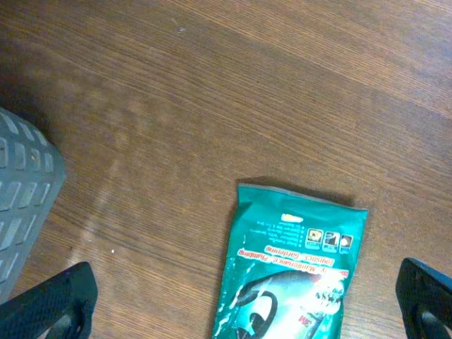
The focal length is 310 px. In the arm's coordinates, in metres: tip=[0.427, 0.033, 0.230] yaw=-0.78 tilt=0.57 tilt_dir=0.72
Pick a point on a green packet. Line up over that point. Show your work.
Green packet: at (297, 232)
Going straight down, the gripper lands at: (236, 225)
Error right in the picture ≈ 0.062 m
Error up in the picture ≈ -0.006 m
Picture right, in the arm's axes = (cos(yaw), sin(yaw)) = (cos(-0.78), sin(-0.78)) = (0.711, -0.703)
Picture up, in the arm's axes = (-sin(yaw), cos(yaw)) = (0.703, 0.711)
Move = error right · picture right + error up · picture up = 0.062 · (0.711, -0.703) + (-0.006) · (0.703, 0.711) = (0.040, -0.048) m
Target = tip + move = (0.427, 0.033) + (0.040, -0.048) = (0.467, -0.015) m
Length of the move = √(0.040² + (-0.048)²) = 0.062 m
Lined up already (within 0.02 m)? 0.062 ≥ 0.02, so no
